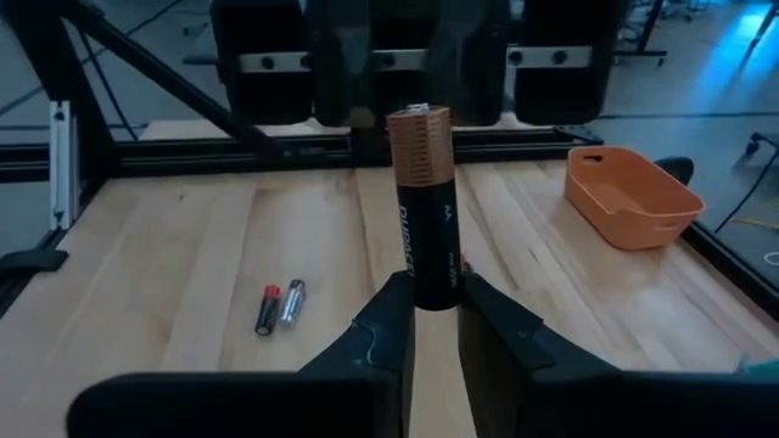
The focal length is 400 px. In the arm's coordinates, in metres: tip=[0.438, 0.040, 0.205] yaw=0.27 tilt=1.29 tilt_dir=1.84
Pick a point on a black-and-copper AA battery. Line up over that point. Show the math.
Black-and-copper AA battery: pixel (420, 207)
Going straight down, the gripper lands at: (430, 288)
Gap right in the picture ≈ -0.004 m
Gap up in the picture ≈ -0.001 m
Picture right, in the arm's axes = (cos(yaw), sin(yaw)) = (cos(0.27), sin(0.27)) = (0.964, 0.267)
Picture up, in the arm's axes = (-sin(yaw), cos(yaw)) = (-0.267, 0.964)
Move = gap right × picture right + gap up × picture up = -0.004 × (0.964, 0.267) + (-0.001) × (-0.267, 0.964) = (-0.004, -0.002) m
Target = tip + move = (0.438, 0.040) + (-0.004, -0.002) = (0.434, 0.038) m
Length of the move = √((-0.004)² + (-0.002)²) = 0.004 m
Lined up before the move (within 0.02 m)? 0.004 < 0.02, so yes
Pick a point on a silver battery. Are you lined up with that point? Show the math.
Silver battery: pixel (290, 302)
Going straight down, the gripper lands at: (430, 288)
Gap right in the picture ≈ -0.099 m
Gap up in the picture ≈ 0.167 m (measured parallel to the ground, though from here the point appears below the landing spot)
Picture right, in the arm's axes = (cos(yaw), sin(yaw)) = (cos(0.27), sin(0.27)) = (0.964, 0.267)
Picture up, in the arm's axes = (-sin(yaw), cos(yaw)) = (-0.267, 0.964)
Move = gap right × picture right + gap up × picture up = -0.099 × (0.964, 0.267) + 0.167 × (-0.267, 0.964) = (-0.140, 0.135) m
Target = tip + move = (0.438, 0.040) + (-0.140, 0.135) = (0.298, 0.175) m
Length of the move = √((-0.140)² + 0.135²) = 0.194 m
Lined up (within 0.02 m)? 0.194 ≥ 0.02, so no
